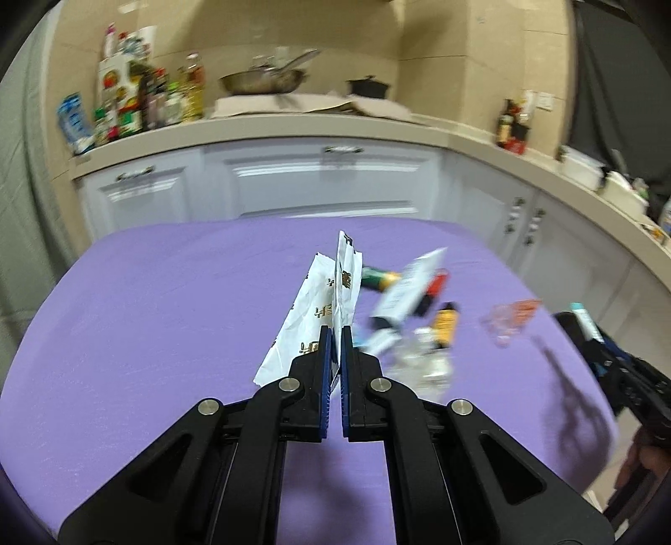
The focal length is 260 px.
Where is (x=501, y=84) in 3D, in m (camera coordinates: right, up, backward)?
(0.759, 0.864, -0.773)

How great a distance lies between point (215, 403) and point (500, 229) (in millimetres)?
847

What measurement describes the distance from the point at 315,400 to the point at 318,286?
0.375ft

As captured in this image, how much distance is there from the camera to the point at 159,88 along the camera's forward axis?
0.474m

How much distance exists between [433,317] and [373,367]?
0.211m

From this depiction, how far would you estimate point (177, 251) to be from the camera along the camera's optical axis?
34.5cm

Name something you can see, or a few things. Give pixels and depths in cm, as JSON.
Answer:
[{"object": "purple table", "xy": [168, 327], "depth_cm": 23.0}, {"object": "white printed wrapper", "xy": [323, 306], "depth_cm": 17.1}]

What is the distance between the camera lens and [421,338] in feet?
0.649

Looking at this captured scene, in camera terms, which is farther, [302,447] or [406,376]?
[406,376]

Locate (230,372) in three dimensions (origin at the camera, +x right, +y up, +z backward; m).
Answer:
(-0.094, -0.089, -0.201)

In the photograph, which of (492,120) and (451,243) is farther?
(492,120)

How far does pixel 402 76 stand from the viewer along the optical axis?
1.052 meters

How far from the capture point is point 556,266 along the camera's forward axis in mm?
521

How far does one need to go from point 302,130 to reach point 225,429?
708mm

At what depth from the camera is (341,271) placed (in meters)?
0.149

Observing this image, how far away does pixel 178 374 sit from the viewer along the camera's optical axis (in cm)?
18.9

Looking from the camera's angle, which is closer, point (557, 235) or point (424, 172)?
point (557, 235)

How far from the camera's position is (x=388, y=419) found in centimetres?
6.5
